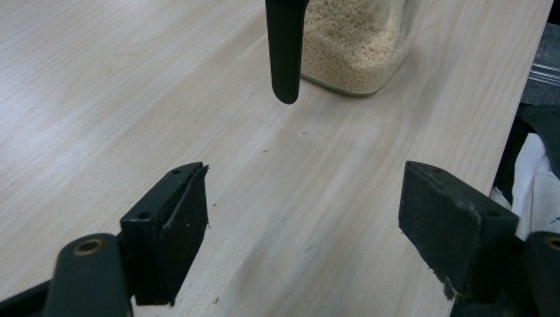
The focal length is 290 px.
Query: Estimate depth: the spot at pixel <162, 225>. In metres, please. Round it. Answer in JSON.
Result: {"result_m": 0.07}
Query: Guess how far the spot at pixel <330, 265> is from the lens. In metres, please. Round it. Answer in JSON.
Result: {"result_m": 0.13}
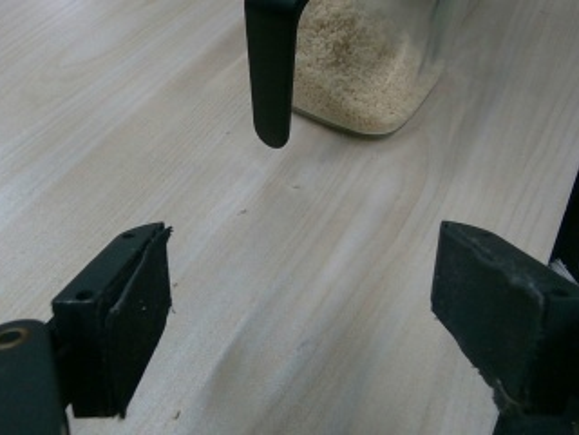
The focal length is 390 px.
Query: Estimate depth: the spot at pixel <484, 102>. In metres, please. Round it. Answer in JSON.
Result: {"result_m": 0.19}
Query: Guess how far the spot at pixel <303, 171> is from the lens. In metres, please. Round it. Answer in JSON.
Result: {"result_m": 0.17}
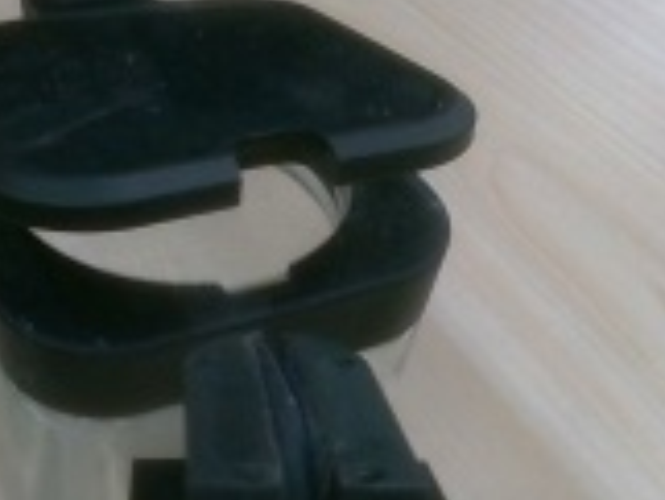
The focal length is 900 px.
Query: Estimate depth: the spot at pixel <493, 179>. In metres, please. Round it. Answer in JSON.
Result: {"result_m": 0.30}
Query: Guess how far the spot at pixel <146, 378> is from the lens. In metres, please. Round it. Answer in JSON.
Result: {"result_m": 0.12}
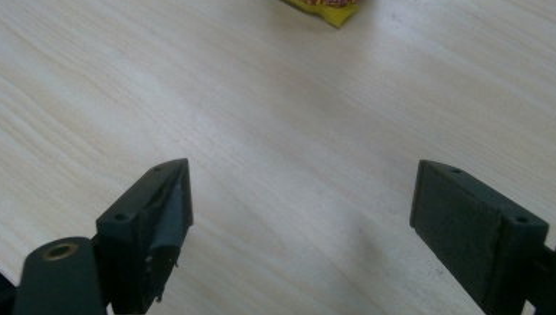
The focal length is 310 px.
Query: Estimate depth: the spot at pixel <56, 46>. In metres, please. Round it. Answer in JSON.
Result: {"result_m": 0.15}
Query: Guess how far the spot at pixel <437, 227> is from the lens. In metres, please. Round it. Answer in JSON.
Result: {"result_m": 0.09}
